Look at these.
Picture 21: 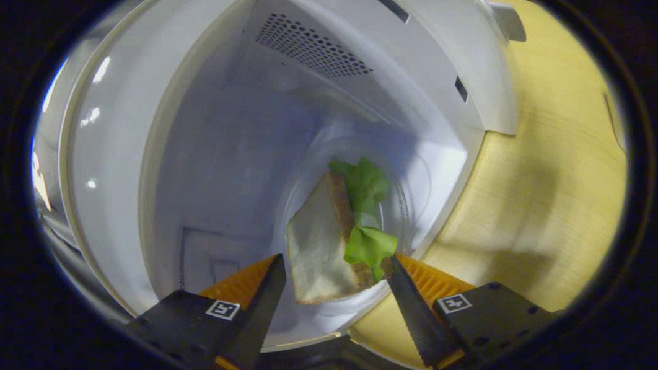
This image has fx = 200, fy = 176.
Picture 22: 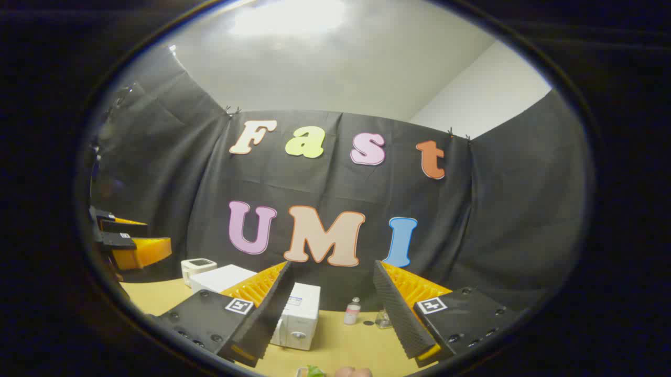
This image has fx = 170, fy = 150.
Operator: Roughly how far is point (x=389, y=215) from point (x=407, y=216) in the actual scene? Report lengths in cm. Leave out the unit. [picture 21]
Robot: 2
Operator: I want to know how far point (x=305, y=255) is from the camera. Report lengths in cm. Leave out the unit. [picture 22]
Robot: 74
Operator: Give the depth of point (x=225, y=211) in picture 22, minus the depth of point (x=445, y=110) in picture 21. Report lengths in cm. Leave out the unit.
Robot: 69
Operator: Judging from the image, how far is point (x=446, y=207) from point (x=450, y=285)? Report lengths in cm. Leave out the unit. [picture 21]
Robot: 9
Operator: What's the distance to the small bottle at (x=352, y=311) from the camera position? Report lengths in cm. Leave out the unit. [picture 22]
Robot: 56
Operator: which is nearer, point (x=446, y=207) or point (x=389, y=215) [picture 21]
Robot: point (x=446, y=207)
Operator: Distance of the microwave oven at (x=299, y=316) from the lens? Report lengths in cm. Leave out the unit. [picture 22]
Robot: 33
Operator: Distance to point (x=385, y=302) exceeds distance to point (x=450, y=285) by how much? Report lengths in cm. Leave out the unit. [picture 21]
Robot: 11
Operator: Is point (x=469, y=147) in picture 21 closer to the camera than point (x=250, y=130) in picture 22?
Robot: Yes.
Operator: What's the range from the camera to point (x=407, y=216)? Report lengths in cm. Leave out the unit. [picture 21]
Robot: 17
